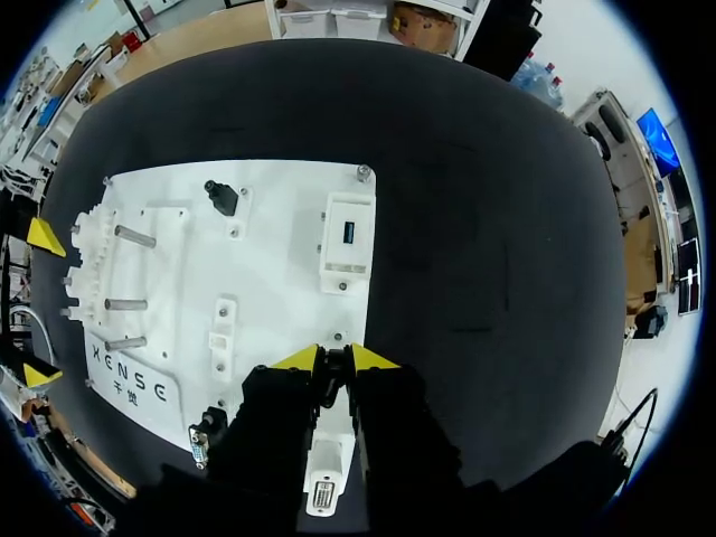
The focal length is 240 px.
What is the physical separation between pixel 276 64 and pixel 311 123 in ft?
0.381

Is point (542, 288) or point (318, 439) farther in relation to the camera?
point (542, 288)

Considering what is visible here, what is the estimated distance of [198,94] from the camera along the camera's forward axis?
177 mm

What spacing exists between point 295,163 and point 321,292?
92 mm

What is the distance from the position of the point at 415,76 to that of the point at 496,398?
314mm

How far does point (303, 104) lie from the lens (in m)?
0.173

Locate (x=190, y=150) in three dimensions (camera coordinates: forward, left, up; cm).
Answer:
(16.5, 14.1, 10.2)

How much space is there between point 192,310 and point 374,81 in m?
0.253

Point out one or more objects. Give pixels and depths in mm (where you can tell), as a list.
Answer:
- flat white plastic board (281, 257): 146 mm
- blue-lined socket (347, 237): 127 mm
- wide metal-shelled connector (200, 449)

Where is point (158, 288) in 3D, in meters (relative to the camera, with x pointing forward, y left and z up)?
(0.138, 0.142, -0.020)

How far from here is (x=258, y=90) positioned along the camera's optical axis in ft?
0.580

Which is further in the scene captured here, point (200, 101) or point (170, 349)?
point (200, 101)

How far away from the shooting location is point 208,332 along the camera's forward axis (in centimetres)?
13.7

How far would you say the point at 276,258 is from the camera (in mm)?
145

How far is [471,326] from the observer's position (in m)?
0.148

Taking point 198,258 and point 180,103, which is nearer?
point 198,258

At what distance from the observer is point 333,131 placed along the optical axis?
168 millimetres

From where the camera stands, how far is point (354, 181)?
15.4 cm
